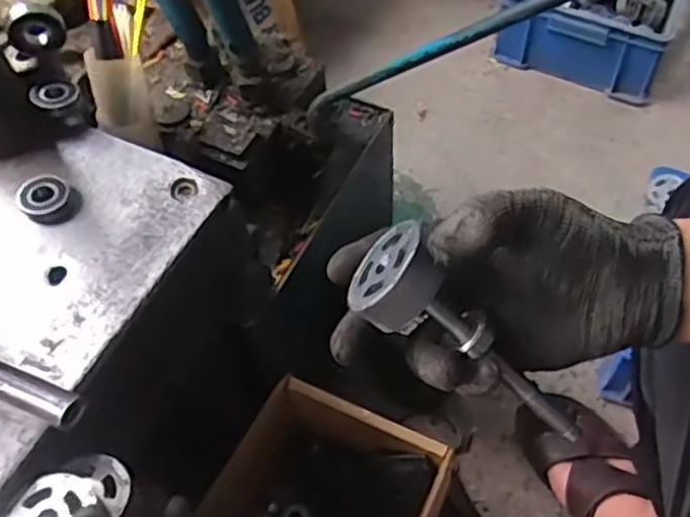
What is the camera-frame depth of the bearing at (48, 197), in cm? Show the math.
Edges: (15, 200), (81, 200)
Physical size across the line of sight ≈ 4.7 cm
Size in the image = 81 - 15 = 66 px
Focal length ≈ 710 px
Depth = focal length * physical size / size in the image = 710 * 4.7 / 66 = 50.6 cm
